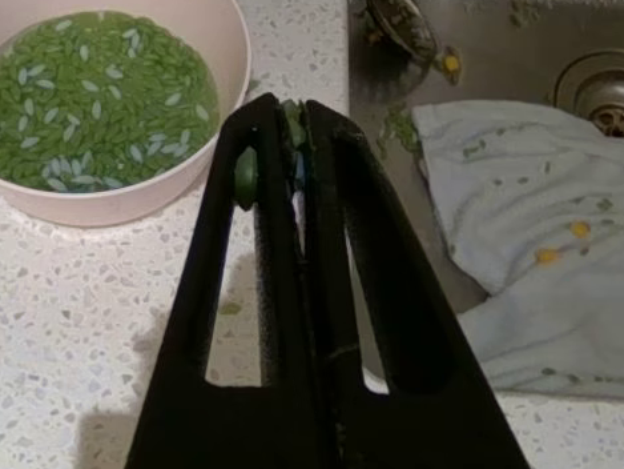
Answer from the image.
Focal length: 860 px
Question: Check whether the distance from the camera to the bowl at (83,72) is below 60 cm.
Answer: Yes

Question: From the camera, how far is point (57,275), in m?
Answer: The depth is 0.325 m.

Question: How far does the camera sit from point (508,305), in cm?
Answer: About 53.6 cm.

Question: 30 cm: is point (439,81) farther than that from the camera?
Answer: Yes

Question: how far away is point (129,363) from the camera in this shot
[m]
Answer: Approximately 0.314 m.

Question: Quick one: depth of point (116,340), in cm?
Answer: About 31.7 cm from the camera.

